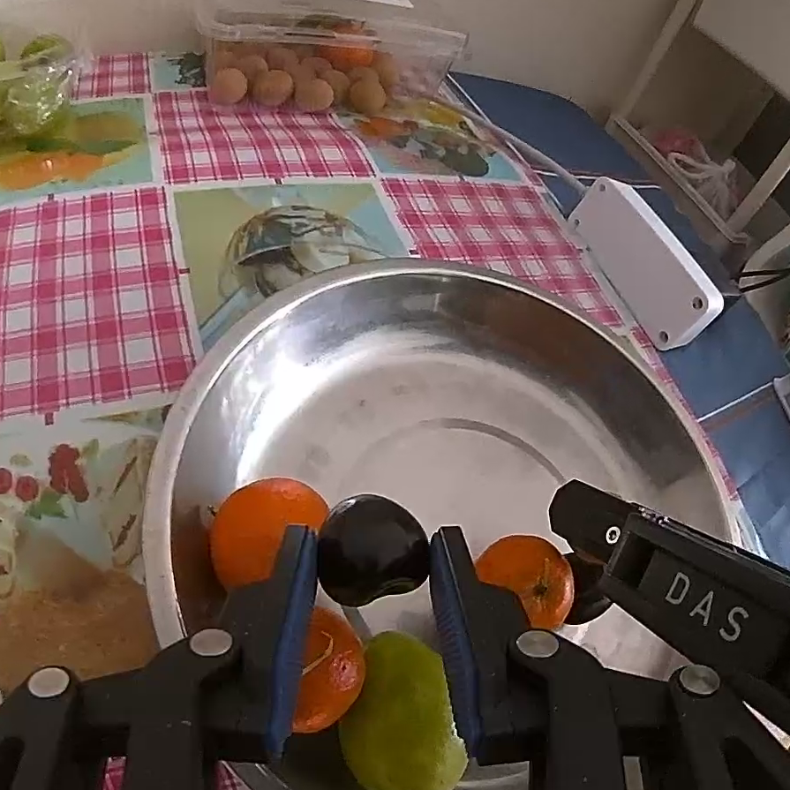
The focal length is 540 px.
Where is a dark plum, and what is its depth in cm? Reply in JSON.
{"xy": [372, 552], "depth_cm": 11.5}
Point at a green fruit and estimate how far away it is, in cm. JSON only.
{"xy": [401, 719], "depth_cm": 12.5}
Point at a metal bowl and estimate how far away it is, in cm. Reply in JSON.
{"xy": [446, 304], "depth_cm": 22.7}
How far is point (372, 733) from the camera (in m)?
0.123
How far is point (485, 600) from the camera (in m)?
0.091
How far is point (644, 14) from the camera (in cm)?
42.3
